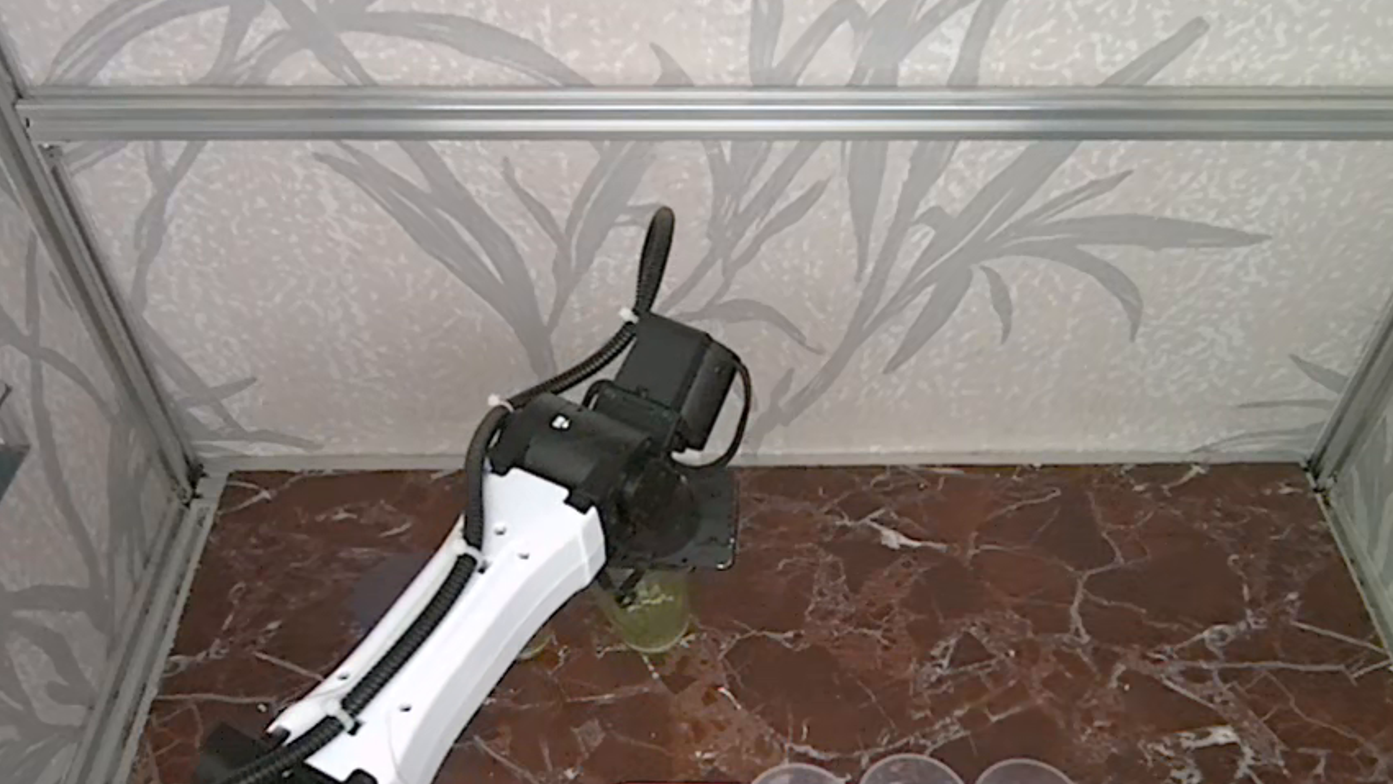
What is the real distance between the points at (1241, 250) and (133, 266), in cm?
100.9
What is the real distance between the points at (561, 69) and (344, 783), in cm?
66.9
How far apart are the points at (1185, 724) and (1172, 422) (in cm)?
36.4
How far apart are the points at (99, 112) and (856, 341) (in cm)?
68.1
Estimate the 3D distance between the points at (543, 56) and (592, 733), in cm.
55.5
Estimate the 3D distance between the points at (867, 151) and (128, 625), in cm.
82.5
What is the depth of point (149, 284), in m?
1.109
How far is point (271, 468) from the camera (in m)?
1.252
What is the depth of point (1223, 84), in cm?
97.5
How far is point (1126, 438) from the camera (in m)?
1.273
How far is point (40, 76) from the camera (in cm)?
95.7
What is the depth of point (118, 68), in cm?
95.5
